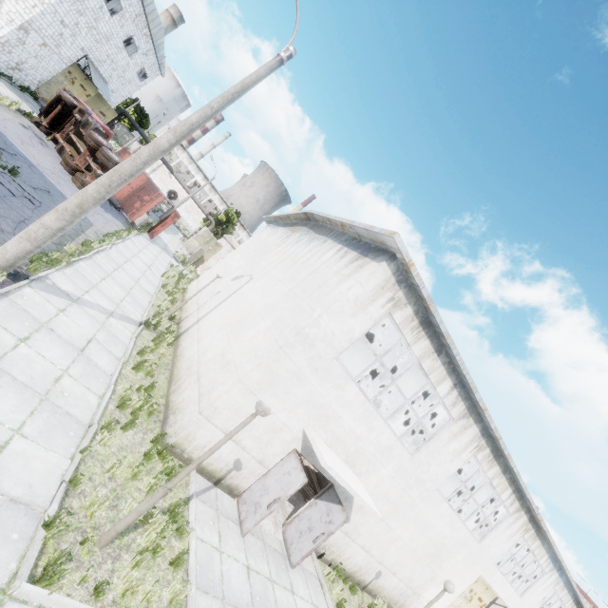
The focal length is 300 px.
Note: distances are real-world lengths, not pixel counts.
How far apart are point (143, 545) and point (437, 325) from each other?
28.5 ft

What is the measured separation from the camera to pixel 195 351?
37.3 ft

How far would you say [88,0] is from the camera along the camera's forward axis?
19578mm

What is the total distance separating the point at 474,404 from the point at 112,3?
4716 cm

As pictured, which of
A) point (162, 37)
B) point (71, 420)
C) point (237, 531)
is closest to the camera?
point (71, 420)

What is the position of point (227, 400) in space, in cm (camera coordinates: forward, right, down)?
(798, -201, 253)

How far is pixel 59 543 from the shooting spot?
4.35 metres

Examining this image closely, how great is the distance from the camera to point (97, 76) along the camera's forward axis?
26.0 meters

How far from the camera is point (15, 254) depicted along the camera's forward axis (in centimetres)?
699

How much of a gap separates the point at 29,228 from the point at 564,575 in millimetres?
31550

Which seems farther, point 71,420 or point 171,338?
point 171,338

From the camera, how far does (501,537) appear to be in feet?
48.8

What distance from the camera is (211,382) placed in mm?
8695

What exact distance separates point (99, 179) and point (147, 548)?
25.1 ft

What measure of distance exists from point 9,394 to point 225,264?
15.9 metres

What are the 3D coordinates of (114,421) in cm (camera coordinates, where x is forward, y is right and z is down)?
(699, -436, 270)

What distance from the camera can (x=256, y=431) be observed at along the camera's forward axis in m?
8.55

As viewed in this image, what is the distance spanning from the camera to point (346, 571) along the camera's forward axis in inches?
461

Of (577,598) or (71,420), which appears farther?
(577,598)

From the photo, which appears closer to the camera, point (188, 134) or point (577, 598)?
point (188, 134)

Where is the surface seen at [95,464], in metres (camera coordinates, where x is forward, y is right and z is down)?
(5.77, -3.96, 3.04)

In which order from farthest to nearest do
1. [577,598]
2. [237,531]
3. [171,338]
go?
1. [577,598]
2. [171,338]
3. [237,531]

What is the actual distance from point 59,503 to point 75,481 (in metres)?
0.49
